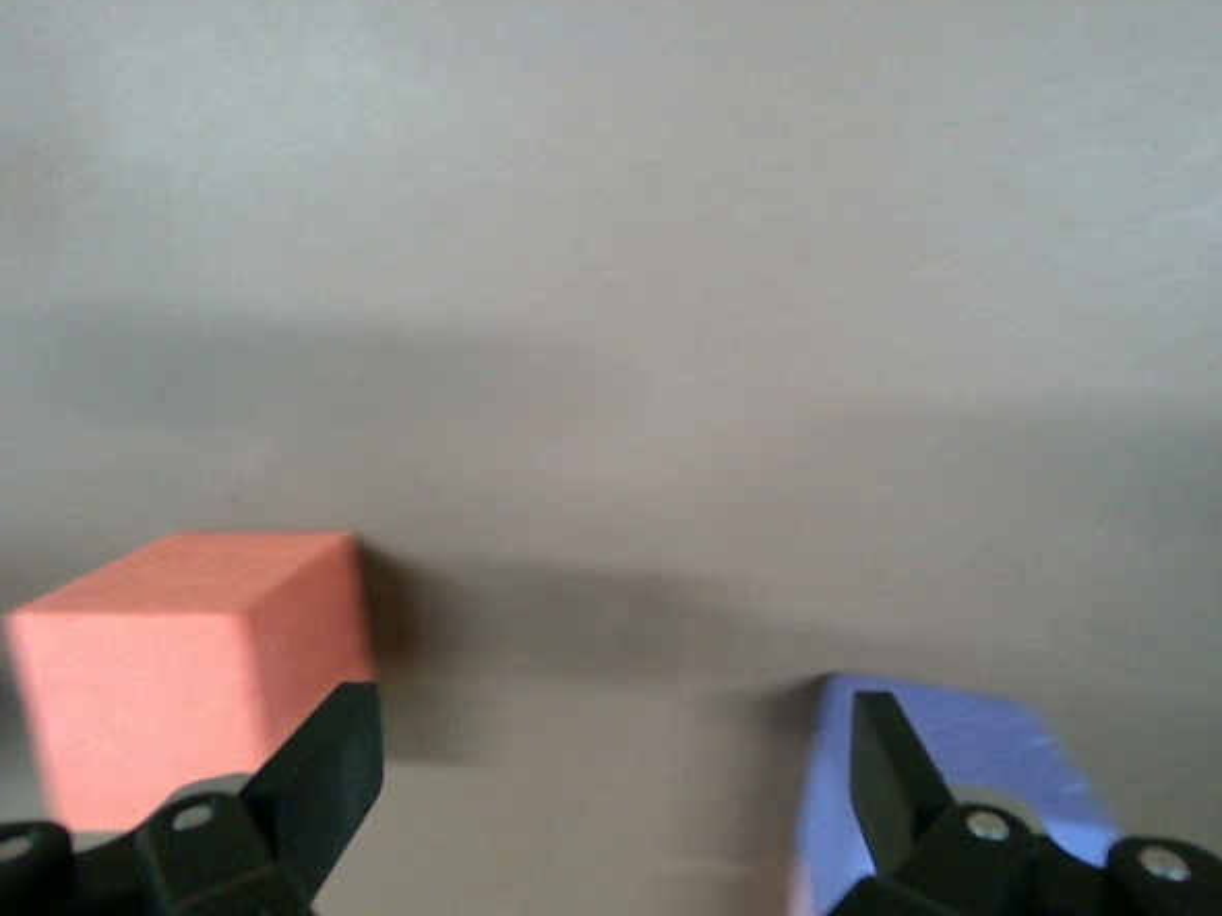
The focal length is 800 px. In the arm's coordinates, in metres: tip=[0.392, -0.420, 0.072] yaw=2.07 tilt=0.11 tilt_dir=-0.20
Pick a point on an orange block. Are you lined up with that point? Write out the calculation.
Orange block: at (187, 668)
Where the gripper would land: (653, 587)
Offset right in the picture ≈ -0.110 m
Offset up in the picture ≈ 0.001 m
Picture right, in the arm's axes = (cos(yaw), sin(yaw)) = (cos(2.07), sin(2.07)) = (-0.479, 0.878)
Picture up, in the arm's axes = (-sin(yaw), cos(yaw)) = (-0.878, -0.479)
Move = offset right * picture right + offset up * picture up = -0.110 * (-0.479, 0.878) + 0.001 * (-0.878, -0.479) = (0.052, -0.097) m
Goal = tip + move = (0.392, -0.420) + (0.052, -0.097) = (0.444, -0.517) m
Distance to move = sqrt(0.052^2 + (-0.097)^2) = 0.110 m
Lined up (within 0.02 m)? 0.110 >= 0.02, so no
